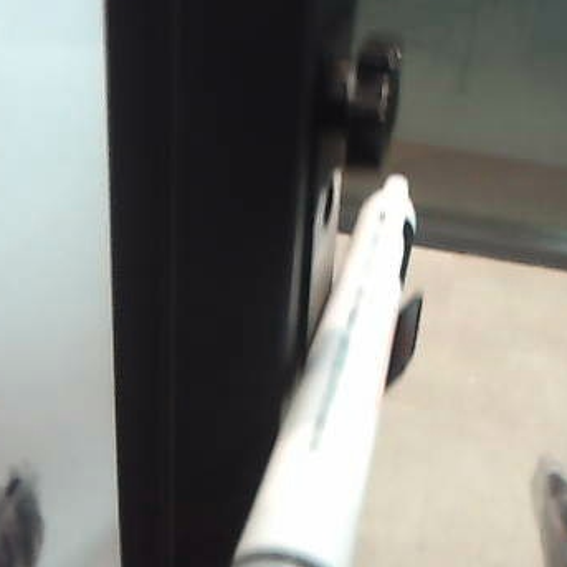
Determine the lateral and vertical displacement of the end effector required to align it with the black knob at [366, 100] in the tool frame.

right 0.9 centimetres; up 3.4 centimetres

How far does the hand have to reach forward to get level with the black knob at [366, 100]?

4.4 centimetres

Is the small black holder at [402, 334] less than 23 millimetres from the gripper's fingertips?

no

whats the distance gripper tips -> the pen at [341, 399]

2.4 centimetres

